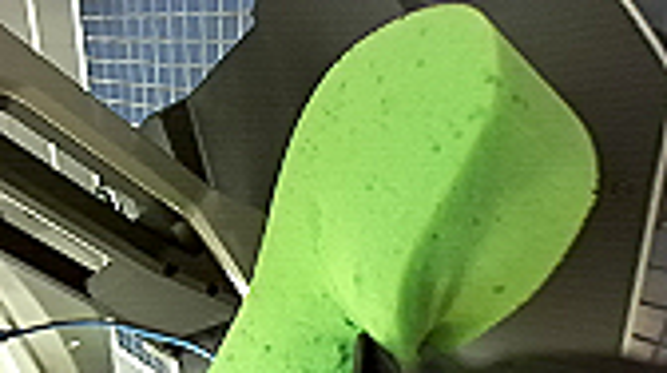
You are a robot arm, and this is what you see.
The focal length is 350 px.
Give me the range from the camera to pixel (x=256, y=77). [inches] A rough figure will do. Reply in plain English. 15 inches from the camera.
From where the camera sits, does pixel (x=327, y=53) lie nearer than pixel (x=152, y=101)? yes
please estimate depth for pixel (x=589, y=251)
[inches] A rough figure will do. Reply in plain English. Its depth is about 8 inches.
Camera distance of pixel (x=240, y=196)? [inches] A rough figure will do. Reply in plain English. Looks like 17 inches.
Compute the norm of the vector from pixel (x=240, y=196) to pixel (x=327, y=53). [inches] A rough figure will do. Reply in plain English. Close to 8 inches.
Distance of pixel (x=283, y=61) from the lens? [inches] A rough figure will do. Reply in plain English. It's roughly 14 inches from the lens.
